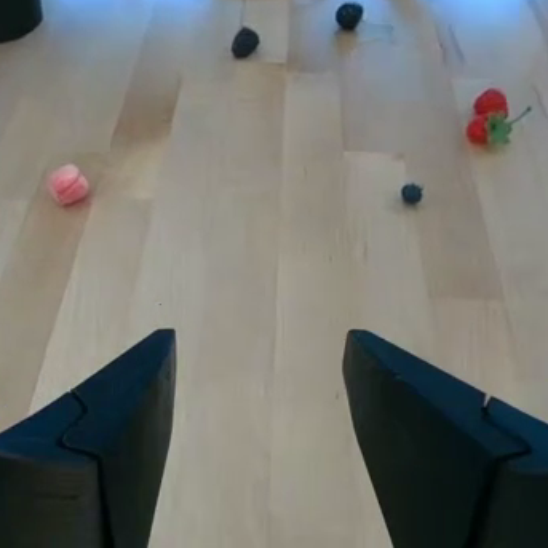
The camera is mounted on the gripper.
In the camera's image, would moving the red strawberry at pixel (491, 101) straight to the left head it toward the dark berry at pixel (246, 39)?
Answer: yes
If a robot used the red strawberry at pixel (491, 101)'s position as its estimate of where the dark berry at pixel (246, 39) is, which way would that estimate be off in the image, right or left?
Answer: right
